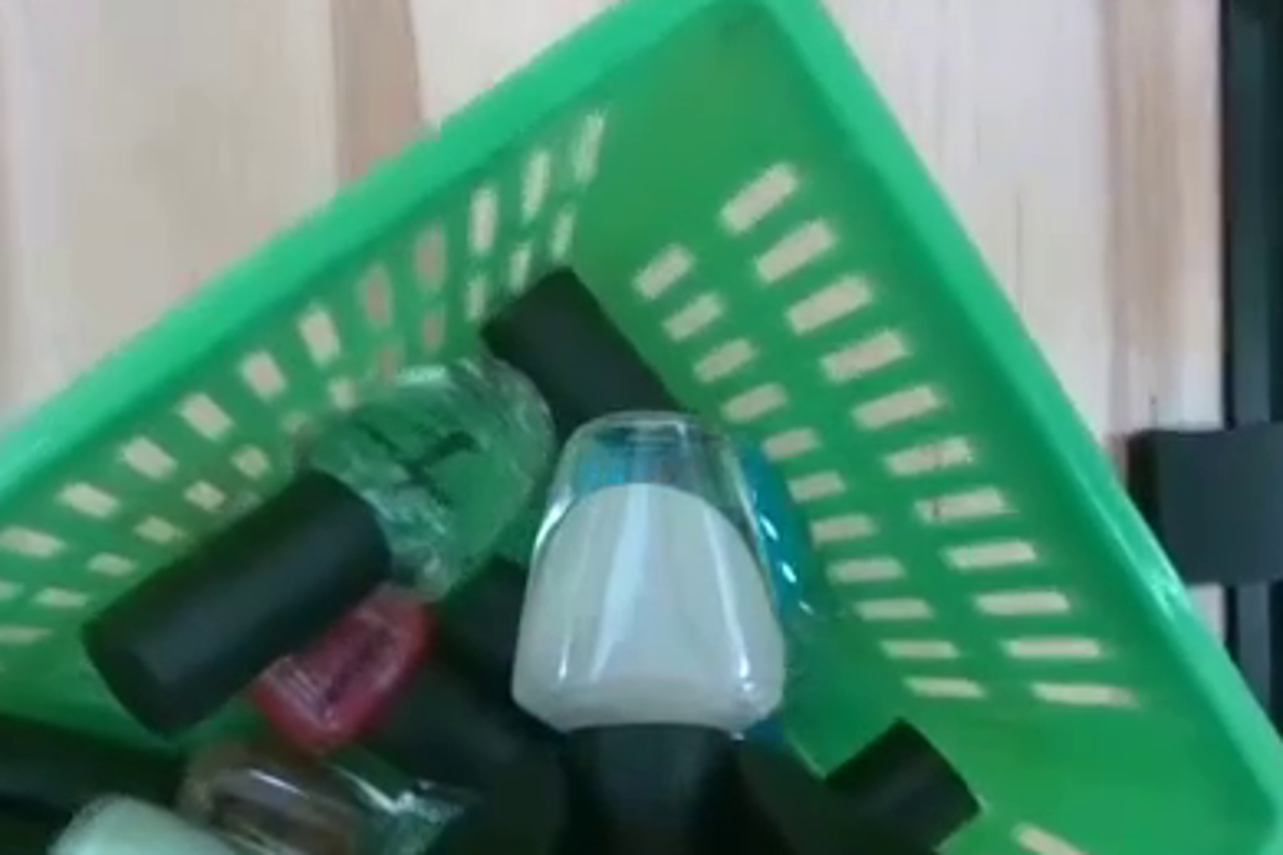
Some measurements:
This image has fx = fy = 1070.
1. In the robot's view, is the black cap at 251,596 wider than 4 cm?
A) Yes
B) No
B
2. The direction from the black cap at 251,596 to the green basket at 689,162 in the image: down or up?
A) up
B) down
A
3. Across the image, toward the black cap at 251,596, which way does the green basket at 689,162 need to go? Left or right?
A) right
B) left
B
